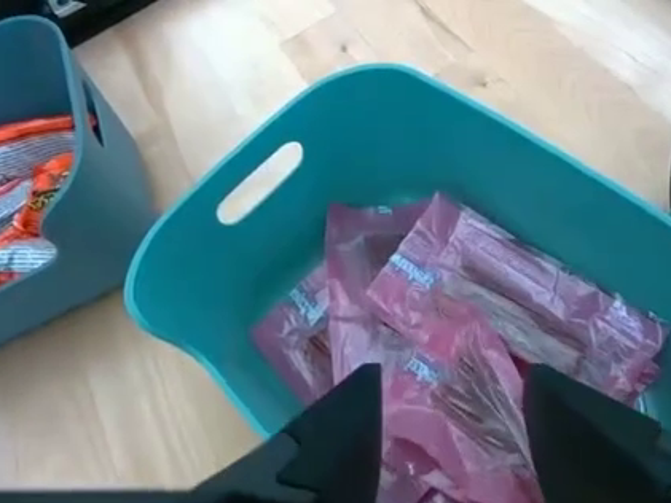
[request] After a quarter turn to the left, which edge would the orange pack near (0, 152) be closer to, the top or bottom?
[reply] Bottom
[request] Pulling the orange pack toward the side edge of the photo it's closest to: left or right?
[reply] Left
